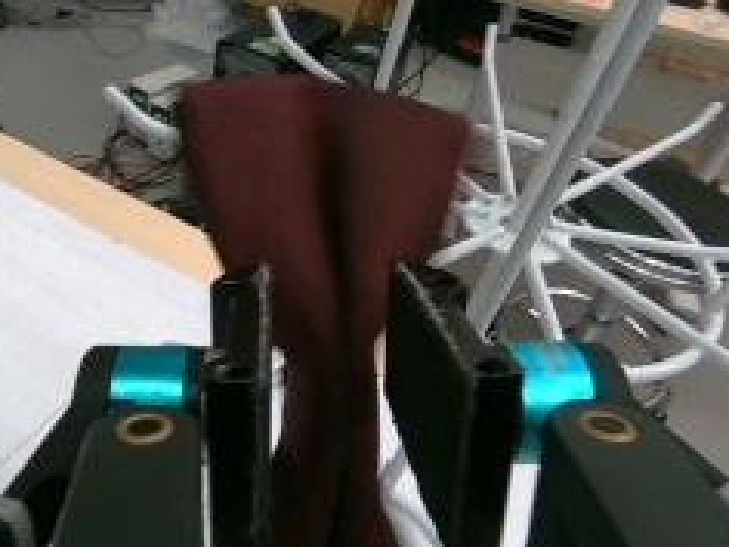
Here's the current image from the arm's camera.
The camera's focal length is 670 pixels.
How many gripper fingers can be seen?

Two

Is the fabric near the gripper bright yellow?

No, it's dark red.

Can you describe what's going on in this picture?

A black gripper with shiny teal parts is in front of a dark red piece of fabric, which hangs between its two fingers. To the left is a white-topped surface with a light wooden edge. Behind it are a white metal stand with curved arms, some cables and electronic equipment on a grey floor.

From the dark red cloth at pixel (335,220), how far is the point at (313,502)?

1.8 inches

